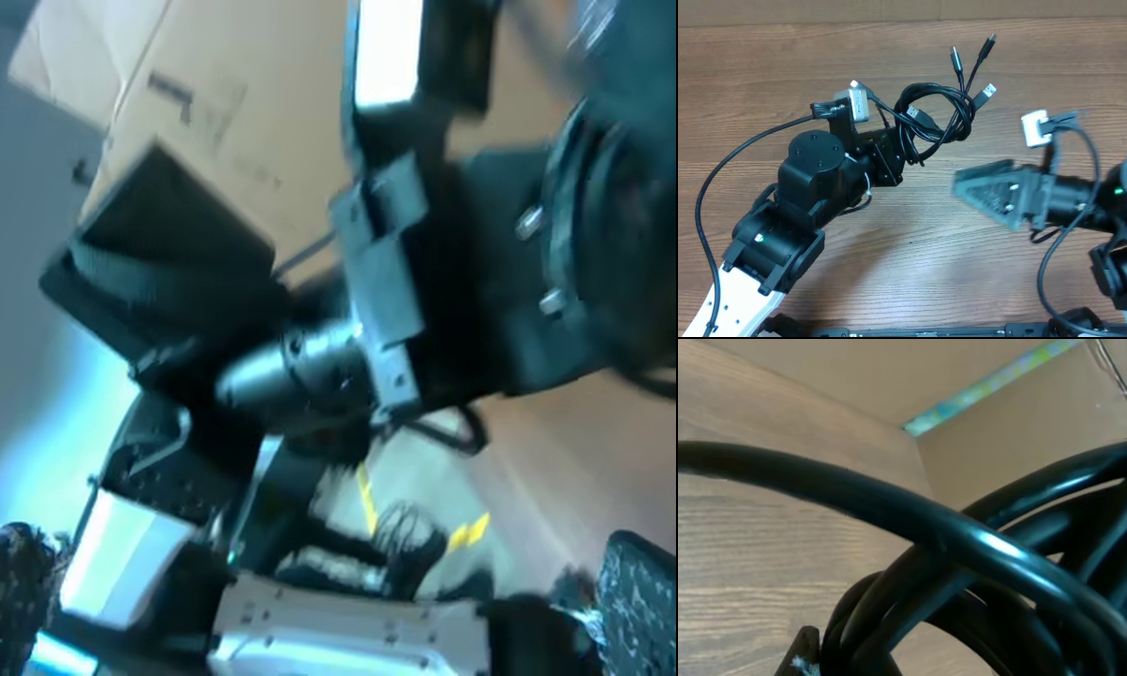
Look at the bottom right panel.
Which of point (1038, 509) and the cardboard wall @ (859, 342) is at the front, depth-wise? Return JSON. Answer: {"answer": "point (1038, 509)"}
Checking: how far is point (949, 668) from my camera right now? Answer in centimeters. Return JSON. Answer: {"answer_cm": 76.8}
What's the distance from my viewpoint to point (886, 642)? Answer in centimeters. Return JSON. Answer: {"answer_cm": 8.1}
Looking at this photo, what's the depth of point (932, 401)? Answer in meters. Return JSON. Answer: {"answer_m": 0.959}
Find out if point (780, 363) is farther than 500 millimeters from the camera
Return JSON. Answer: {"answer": true}
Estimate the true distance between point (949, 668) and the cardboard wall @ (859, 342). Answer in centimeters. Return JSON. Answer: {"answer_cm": 60.8}
